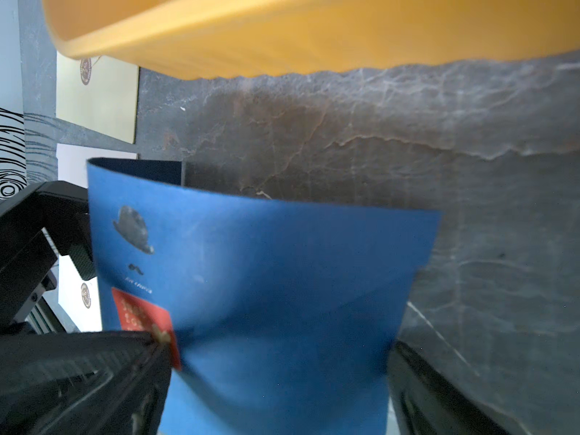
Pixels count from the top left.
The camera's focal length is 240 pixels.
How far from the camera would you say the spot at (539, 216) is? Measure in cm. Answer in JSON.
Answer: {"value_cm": 7.5}
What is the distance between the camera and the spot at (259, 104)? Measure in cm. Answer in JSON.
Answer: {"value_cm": 12.7}
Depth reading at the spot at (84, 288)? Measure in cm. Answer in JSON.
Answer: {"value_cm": 29.1}
